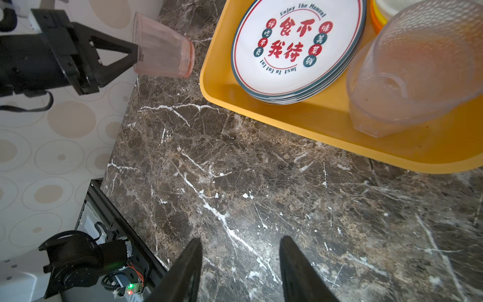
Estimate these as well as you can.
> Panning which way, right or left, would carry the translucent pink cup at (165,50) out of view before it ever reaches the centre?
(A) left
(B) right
(B) right
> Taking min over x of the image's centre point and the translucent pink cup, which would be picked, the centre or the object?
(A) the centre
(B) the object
(B) the object
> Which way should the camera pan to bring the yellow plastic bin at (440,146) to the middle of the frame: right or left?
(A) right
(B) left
(A) right
